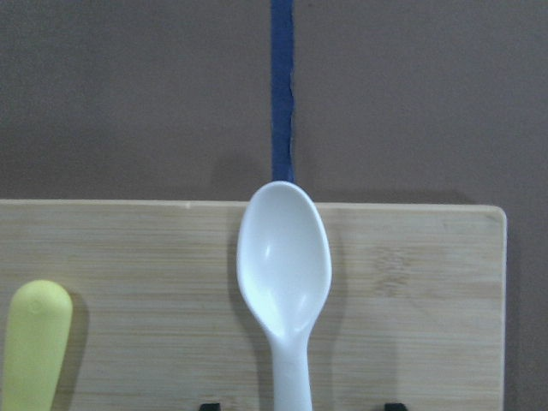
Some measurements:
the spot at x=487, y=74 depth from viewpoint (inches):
6.5
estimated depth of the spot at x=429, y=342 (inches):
5.8
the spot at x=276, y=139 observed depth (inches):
6.6
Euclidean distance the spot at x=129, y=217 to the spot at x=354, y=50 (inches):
4.5
